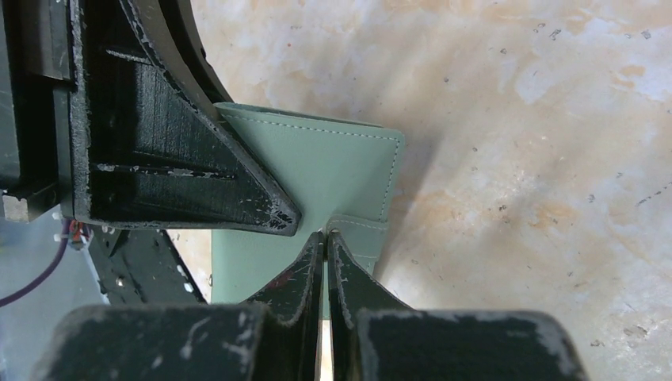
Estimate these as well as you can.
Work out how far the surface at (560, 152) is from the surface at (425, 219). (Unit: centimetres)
6.3 cm

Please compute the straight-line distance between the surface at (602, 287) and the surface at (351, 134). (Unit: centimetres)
11.2 cm

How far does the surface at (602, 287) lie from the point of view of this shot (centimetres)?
12.8 cm

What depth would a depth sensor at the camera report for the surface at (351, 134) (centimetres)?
13.9 cm

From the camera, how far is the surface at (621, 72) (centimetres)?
12.5 cm

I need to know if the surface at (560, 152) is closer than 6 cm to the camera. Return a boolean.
False

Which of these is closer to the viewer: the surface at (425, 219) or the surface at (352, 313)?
The surface at (352, 313)

